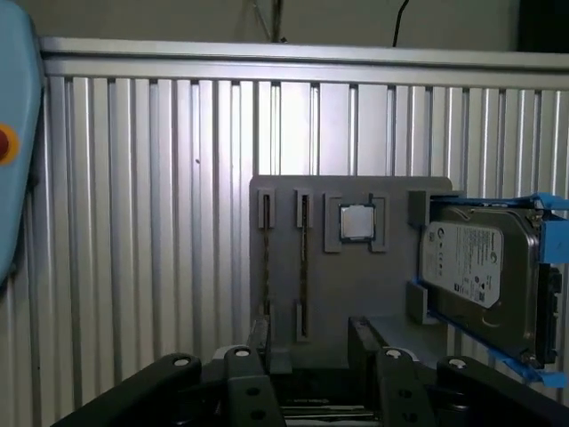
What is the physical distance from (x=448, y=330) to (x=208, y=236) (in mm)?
273

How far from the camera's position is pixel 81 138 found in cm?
33.7

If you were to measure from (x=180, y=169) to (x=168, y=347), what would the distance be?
7.08 inches

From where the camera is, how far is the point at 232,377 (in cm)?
9.4

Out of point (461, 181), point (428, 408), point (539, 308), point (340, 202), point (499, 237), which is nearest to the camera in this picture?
point (428, 408)

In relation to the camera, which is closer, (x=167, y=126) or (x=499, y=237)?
(x=499, y=237)

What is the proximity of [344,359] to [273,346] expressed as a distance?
75 millimetres

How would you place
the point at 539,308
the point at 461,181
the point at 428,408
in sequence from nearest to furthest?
the point at 428,408, the point at 539,308, the point at 461,181

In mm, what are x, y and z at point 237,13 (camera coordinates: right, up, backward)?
(-146, 630, -1076)

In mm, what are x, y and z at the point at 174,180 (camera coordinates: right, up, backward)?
(-109, 37, -347)

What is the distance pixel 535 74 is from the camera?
36.5cm

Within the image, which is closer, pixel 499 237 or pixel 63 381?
pixel 499 237

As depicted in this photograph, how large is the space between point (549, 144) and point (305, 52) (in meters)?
0.28

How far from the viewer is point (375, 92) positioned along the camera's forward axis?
35.4 centimetres

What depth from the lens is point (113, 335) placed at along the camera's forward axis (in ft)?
1.15

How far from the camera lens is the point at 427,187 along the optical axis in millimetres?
355

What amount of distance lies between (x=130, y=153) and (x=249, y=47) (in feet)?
0.51

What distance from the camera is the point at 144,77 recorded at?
33.9cm

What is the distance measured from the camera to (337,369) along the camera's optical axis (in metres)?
0.35

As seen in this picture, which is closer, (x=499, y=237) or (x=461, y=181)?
(x=499, y=237)

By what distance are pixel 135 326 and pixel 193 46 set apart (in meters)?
0.28

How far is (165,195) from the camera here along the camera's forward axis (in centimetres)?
34.6

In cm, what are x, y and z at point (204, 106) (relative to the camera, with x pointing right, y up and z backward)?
(-8.0, 10.9, -34.4)
